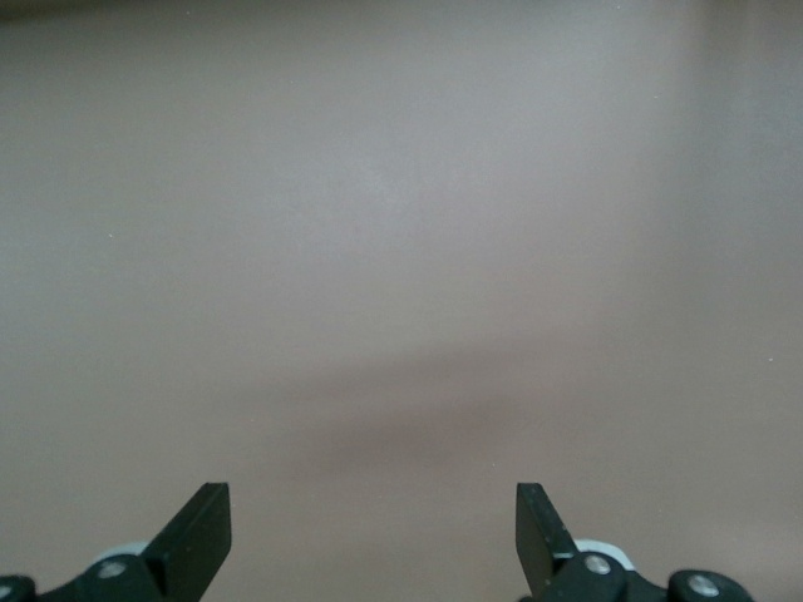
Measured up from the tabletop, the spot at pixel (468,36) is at 0.0 cm.
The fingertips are 44.9 cm off the tabletop.
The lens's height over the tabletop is 60.6 cm.
